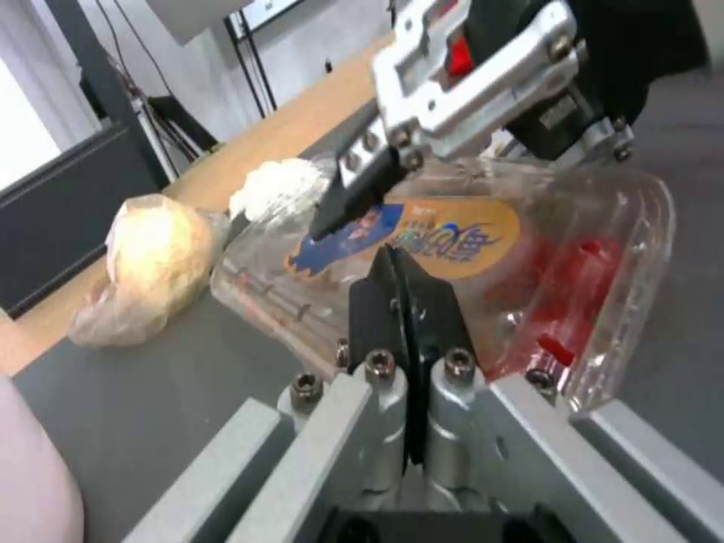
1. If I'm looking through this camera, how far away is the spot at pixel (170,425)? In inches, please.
7.7 inches
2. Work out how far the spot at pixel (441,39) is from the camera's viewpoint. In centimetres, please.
12.6 centimetres
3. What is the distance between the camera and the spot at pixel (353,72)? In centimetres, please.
60.2 centimetres
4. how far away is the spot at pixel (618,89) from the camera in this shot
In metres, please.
0.131 metres
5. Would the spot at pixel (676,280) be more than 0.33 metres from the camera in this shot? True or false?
false
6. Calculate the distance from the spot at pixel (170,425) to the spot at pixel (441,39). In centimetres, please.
19.2 centimetres
